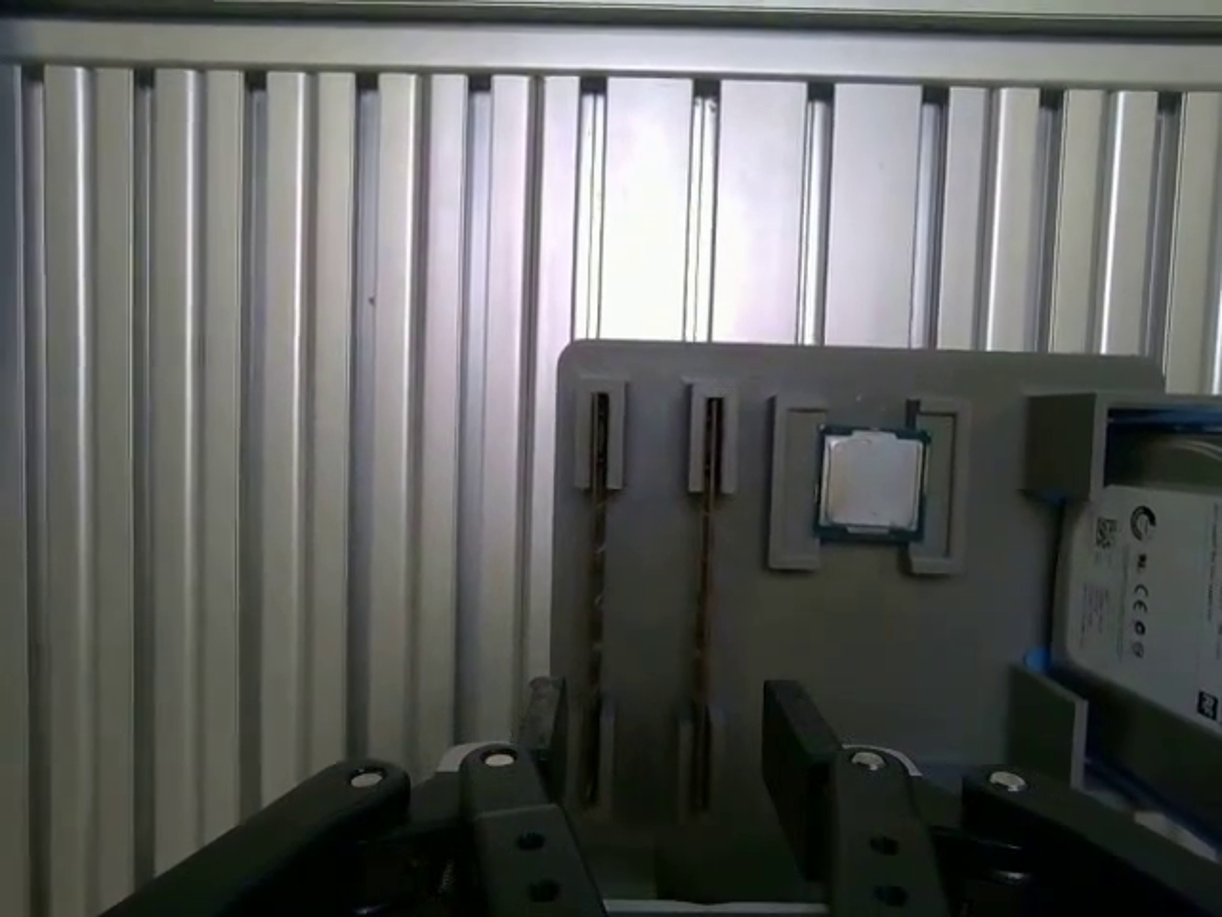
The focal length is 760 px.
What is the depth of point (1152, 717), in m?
0.21
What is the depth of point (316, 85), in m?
0.26
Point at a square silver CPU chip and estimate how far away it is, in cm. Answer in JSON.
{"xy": [871, 469], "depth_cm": 24.5}
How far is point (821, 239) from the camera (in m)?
0.26
